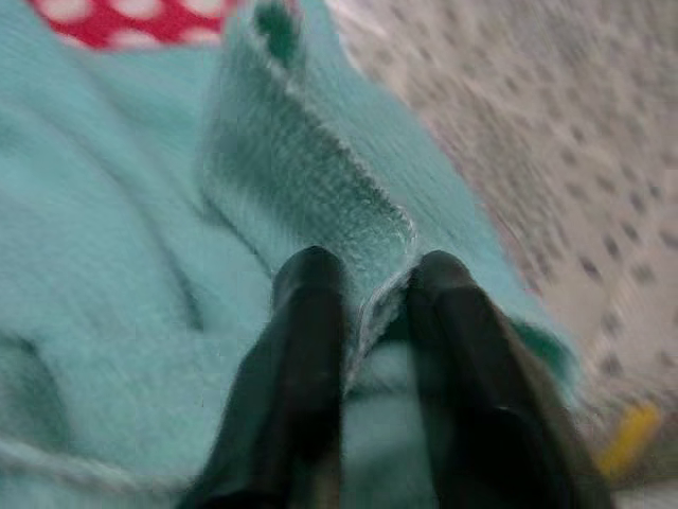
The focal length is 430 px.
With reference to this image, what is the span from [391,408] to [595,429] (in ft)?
0.262

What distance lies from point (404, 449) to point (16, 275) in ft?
0.256

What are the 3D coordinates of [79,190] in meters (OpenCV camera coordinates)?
(-0.055, -0.012, 0.088)

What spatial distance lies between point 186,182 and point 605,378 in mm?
135

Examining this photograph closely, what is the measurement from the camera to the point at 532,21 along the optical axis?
0.239 metres

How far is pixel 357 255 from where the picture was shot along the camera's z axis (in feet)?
0.300

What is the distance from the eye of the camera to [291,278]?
0.250ft

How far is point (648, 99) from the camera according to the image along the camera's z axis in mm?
215

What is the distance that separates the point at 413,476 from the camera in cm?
7.8

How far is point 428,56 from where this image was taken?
0.678 feet

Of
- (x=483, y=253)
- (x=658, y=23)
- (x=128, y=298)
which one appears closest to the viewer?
(x=128, y=298)

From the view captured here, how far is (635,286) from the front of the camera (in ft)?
0.497

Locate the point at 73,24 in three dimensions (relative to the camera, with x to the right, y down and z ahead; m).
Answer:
(-0.100, -0.084, 0.157)

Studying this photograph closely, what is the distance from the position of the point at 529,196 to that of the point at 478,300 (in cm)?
11.1

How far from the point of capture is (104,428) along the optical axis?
67 mm

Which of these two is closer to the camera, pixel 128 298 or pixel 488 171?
pixel 128 298

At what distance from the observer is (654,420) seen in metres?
0.129

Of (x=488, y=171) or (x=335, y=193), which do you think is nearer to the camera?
(x=335, y=193)

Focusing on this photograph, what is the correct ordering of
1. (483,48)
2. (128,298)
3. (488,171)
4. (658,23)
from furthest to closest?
(658,23) → (483,48) → (488,171) → (128,298)

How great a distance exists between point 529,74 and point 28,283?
22.4 cm

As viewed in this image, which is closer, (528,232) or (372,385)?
(372,385)

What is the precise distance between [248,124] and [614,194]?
15.7cm

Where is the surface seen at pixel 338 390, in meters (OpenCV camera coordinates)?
(0.000, 0.020, 0.060)
